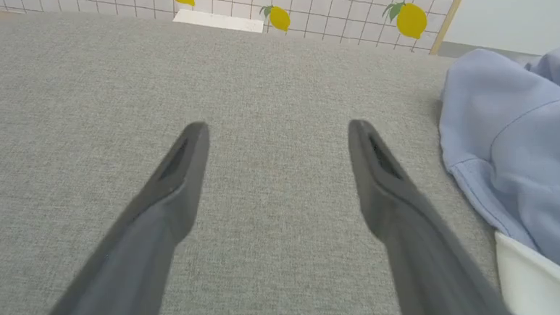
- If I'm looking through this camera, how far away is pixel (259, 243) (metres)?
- ~0.203 metres
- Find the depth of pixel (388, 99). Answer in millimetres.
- ~317 millimetres
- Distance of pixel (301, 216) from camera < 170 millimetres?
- no
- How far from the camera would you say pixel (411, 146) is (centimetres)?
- ~27.4 centimetres
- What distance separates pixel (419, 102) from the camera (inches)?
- ~12.6 inches
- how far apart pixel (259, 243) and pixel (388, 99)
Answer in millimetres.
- ~187 millimetres
